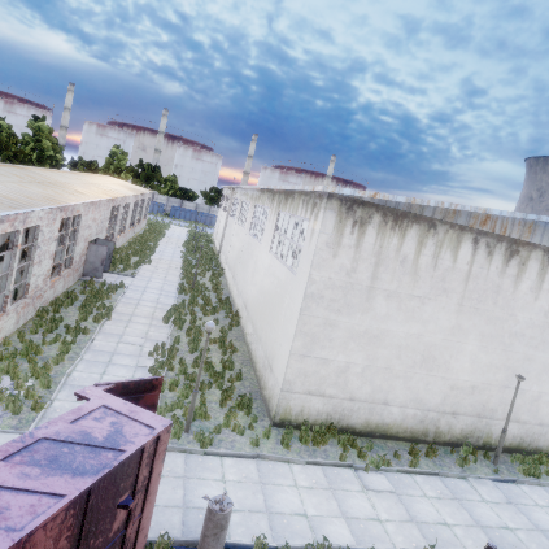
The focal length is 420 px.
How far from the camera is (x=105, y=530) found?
647 cm

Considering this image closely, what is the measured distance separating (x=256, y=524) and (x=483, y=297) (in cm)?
1044

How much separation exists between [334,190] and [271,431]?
26.5ft

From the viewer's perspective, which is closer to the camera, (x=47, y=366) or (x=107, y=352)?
(x=47, y=366)

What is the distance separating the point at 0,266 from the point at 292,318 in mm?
18556

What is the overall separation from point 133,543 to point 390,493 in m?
7.55

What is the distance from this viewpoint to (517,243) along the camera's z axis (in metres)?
14.6

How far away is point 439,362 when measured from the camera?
15.0 m

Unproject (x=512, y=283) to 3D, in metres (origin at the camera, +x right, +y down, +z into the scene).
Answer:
(8.57, 0.29, 14.93)

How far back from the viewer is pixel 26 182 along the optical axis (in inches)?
843

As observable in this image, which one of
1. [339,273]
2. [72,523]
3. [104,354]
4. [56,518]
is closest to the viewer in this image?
[56,518]

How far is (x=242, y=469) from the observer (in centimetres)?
1185

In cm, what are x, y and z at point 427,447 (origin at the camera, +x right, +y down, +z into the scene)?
(535, 596, 1495)

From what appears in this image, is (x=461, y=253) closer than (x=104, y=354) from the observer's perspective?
Yes

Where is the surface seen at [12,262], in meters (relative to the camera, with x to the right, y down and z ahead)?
(-9.45, -0.47, 15.14)

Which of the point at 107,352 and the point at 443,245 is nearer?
the point at 443,245

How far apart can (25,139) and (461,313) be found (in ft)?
198

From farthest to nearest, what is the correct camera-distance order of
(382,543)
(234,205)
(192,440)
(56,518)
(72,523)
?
(234,205)
(192,440)
(382,543)
(72,523)
(56,518)

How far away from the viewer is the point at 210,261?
40901 millimetres

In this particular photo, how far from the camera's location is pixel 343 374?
1441 centimetres

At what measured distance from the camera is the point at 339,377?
14.4 metres

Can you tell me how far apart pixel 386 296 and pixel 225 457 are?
23.1ft

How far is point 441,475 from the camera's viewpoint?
45.3ft
